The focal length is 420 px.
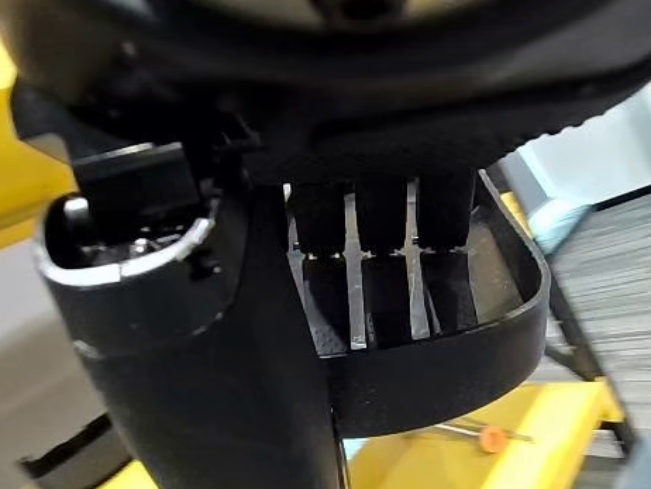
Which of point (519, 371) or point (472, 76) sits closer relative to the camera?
point (472, 76)

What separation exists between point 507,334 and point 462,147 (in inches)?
1.68

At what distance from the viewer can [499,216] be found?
118 millimetres

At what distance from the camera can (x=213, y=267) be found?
0.053 metres

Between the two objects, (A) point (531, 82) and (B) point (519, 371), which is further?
(B) point (519, 371)

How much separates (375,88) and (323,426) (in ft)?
0.172

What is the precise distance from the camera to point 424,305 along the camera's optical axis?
0.330ft

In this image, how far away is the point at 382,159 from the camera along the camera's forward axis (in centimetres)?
6.3

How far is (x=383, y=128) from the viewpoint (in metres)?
0.057

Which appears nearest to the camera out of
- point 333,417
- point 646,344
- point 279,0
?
point 279,0

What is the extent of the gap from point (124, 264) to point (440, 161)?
0.048m

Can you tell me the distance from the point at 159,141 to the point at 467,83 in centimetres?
4.0

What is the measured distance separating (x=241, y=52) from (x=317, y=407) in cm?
5.2

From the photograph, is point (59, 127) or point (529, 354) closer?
point (59, 127)

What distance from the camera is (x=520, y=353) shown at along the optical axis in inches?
3.47

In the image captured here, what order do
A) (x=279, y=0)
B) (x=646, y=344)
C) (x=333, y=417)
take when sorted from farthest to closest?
(x=646, y=344) > (x=333, y=417) > (x=279, y=0)

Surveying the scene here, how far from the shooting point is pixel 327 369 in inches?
3.08

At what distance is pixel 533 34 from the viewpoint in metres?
0.048

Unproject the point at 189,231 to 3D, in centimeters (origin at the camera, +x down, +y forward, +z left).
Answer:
(-0.1, 5.3, 1.7)

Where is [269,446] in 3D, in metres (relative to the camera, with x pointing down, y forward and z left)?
(0.031, 0.063, 0.009)

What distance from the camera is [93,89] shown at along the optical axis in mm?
55

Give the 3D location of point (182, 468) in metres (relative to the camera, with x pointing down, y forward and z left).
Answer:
(0.034, 0.062, 0.022)
